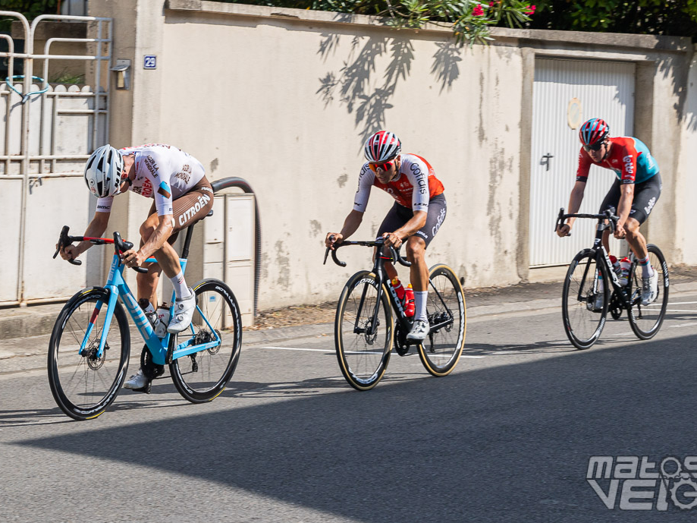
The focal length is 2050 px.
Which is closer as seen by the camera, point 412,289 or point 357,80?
point 412,289

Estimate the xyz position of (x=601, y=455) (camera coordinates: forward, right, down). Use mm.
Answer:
(11593, 1424, 1091)

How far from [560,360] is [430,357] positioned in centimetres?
176

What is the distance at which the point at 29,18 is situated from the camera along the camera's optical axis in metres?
29.6

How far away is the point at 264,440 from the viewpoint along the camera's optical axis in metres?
12.2

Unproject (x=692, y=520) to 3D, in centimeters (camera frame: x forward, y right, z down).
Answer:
(948, 159, 119)

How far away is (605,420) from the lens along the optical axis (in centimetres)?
1310

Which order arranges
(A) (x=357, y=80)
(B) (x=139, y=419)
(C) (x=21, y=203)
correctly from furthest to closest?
(A) (x=357, y=80) → (C) (x=21, y=203) → (B) (x=139, y=419)

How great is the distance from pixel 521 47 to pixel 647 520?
1743 centimetres

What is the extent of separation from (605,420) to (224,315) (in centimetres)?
304

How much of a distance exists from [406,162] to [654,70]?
1523cm

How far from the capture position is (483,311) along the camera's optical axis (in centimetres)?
2282

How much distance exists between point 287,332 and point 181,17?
3368 millimetres

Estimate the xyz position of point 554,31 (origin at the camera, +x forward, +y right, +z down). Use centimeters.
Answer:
(2683, 269, -300)

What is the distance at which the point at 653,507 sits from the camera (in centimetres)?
988

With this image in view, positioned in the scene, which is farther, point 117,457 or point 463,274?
point 463,274

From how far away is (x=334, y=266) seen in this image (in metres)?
23.7

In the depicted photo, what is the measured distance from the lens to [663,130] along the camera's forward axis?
2982 centimetres

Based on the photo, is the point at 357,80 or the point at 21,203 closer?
the point at 21,203

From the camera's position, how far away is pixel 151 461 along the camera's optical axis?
37.0 ft

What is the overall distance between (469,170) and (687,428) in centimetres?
1320

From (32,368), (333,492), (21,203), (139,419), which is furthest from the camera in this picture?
(21,203)

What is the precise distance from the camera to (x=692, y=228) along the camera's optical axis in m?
31.2
